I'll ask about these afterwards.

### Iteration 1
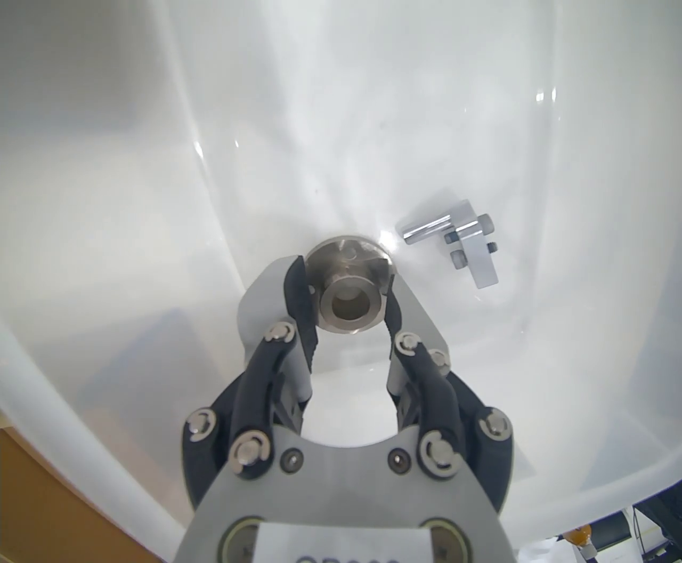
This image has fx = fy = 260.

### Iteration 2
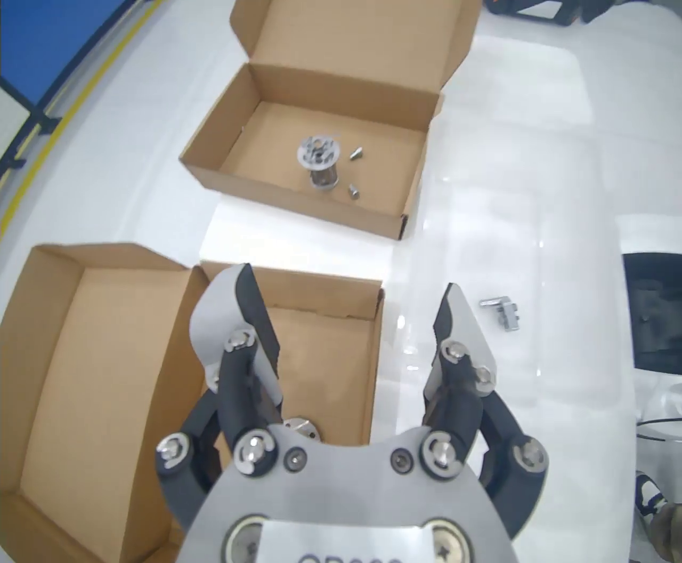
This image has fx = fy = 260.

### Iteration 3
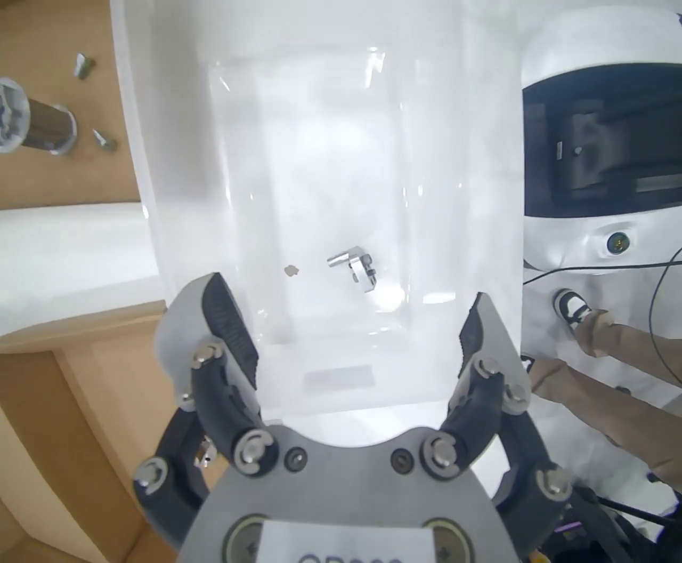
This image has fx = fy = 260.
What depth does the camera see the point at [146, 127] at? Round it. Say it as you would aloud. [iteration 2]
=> One hundred twelve centimetres.
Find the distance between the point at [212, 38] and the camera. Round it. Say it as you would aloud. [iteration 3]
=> Twenty-one centimetres.
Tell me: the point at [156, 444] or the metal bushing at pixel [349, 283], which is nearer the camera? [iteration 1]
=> The metal bushing at pixel [349, 283].
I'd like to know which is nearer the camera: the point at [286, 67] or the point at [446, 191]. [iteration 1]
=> The point at [286, 67].
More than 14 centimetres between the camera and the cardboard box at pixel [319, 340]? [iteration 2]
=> Yes.
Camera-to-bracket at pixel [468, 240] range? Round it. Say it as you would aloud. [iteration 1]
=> Twelve centimetres.
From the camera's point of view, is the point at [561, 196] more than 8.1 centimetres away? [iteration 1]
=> Yes.
